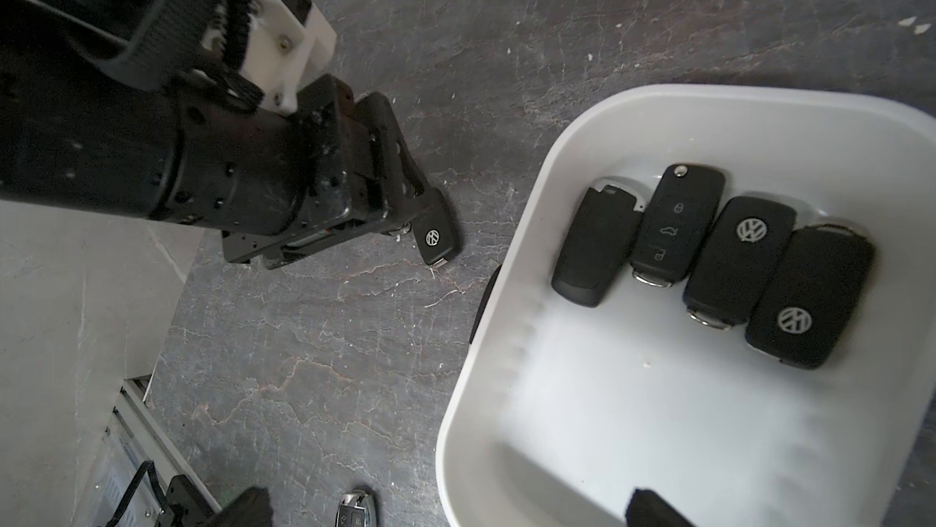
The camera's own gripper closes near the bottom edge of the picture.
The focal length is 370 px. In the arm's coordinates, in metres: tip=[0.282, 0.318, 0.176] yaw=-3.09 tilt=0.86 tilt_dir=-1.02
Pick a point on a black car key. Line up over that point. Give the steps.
Black car key: pixel (810, 297)
Spot straight below the gripper: (577, 446)
Gap right in the picture ~ 0.117 m
Gap up in the picture ~ 0.071 m
Picture right, in the arm's axes = (cos(yaw), sin(yaw)) = (cos(-3.09), sin(-3.09)) = (-0.999, -0.052)
Picture up, in the arm's axes = (-sin(yaw), cos(yaw)) = (0.052, -0.999)
Move = gap right * picture right + gap up * picture up = 0.117 * (-0.999, -0.052) + 0.071 * (0.052, -0.999) = (-0.113, -0.077) m
Goal = tip + move = (0.282, 0.318) + (-0.113, -0.077) = (0.169, 0.241) m
Distance to move = sqrt((-0.113)**2 + (-0.077)**2) = 0.137 m
Lined up to begin with (within 0.02 m)? 0.137 >= 0.02, so no
